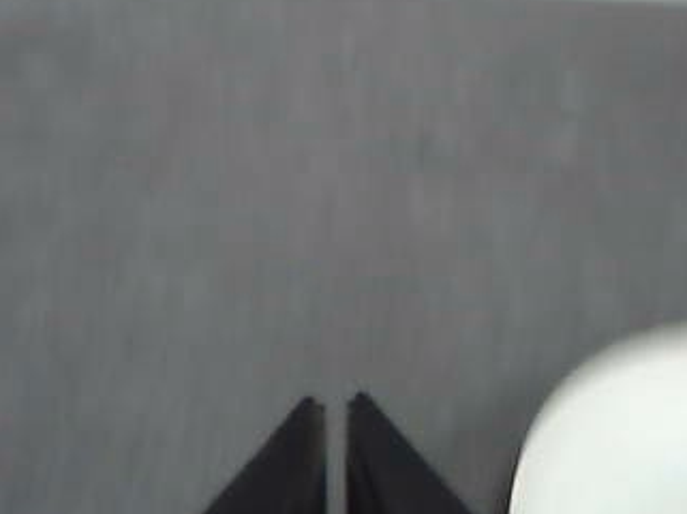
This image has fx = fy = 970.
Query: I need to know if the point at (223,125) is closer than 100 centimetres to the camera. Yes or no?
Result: Yes
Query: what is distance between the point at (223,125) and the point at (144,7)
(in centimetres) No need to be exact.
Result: Approx. 20 centimetres
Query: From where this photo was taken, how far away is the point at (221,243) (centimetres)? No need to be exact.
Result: Approx. 41 centimetres
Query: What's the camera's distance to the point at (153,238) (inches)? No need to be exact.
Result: Approx. 16 inches
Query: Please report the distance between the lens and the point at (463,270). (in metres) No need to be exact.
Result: Approx. 0.41 metres
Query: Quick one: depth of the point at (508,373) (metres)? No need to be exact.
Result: Approx. 0.36 metres
